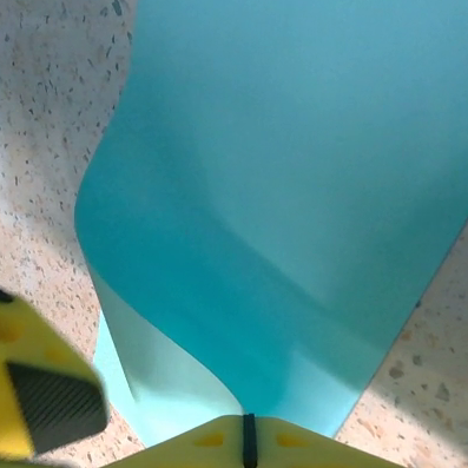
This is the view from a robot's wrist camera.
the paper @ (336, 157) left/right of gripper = right
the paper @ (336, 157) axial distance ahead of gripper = 1.0 inches
